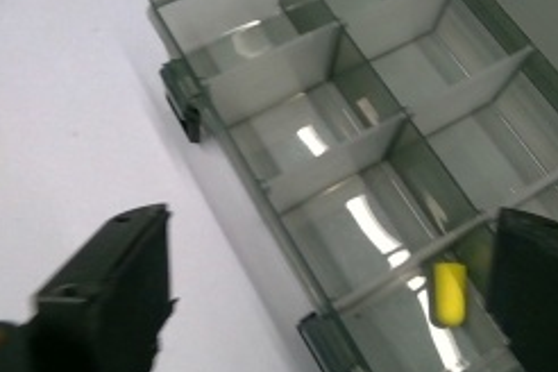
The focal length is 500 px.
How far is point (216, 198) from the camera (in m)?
0.22
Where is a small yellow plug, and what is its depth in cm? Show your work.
Location: (450, 271)
Endpoints: (450, 264), (450, 325)
Size in the image = 325 − 264 = 61 px
Real size ≈ 2.4 cm
Depth = focal length × real size ÷ size in the image = 500 × 2.4 ÷ 61 = 19.7 cm
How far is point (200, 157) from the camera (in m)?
0.23
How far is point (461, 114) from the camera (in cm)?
22.8
